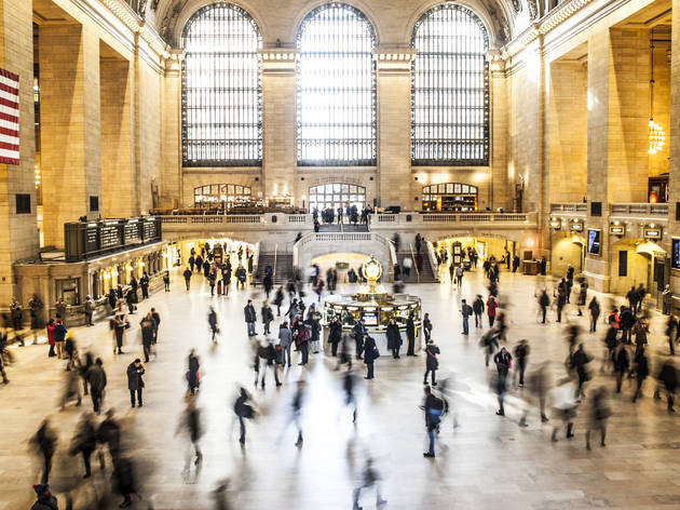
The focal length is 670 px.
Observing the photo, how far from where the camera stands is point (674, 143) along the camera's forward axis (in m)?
22.8

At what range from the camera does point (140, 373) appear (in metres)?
12.5

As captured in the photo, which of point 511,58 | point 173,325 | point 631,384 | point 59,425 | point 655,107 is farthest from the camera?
point 511,58

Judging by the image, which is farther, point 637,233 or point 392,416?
point 637,233

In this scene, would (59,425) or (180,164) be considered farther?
(180,164)

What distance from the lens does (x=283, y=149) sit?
42906 mm

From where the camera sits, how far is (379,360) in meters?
16.6

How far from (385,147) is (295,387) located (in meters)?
30.8

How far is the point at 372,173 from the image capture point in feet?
144

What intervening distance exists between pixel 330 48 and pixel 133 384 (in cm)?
3494

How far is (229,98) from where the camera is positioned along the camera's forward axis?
144 feet

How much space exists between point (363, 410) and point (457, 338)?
6.94 meters

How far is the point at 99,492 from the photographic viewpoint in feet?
30.2

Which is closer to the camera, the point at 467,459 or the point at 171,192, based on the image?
the point at 467,459

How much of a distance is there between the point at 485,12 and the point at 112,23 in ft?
77.3

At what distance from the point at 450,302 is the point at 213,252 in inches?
734

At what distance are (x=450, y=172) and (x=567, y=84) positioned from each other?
10814 millimetres

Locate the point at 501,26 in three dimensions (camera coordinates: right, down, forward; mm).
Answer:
(10338, -14626, 42719)

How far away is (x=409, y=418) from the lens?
12.2 meters

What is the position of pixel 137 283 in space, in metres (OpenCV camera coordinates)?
(-8.25, 1.17, 27.17)

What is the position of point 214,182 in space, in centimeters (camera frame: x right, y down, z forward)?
(-830, -481, 4400)

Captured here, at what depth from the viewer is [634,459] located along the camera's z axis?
33.6 feet

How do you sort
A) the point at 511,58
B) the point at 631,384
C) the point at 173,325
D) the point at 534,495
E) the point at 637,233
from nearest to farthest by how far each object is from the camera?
the point at 534,495, the point at 631,384, the point at 173,325, the point at 637,233, the point at 511,58
